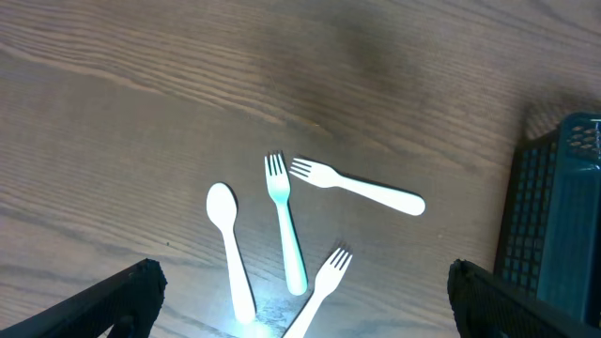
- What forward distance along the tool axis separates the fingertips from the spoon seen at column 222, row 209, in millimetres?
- Counting only the direction the gripper points, the spoon seen at column 222, row 209 is ahead of the jaw tips by 227 mm.
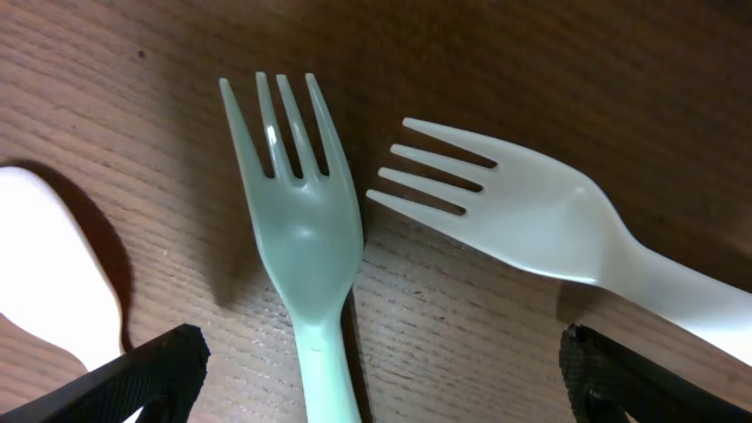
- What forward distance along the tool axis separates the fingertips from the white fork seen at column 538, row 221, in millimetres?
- Counting only the direction the gripper points, the white fork seen at column 538, row 221 is ahead of the jaw tips by 7 mm.
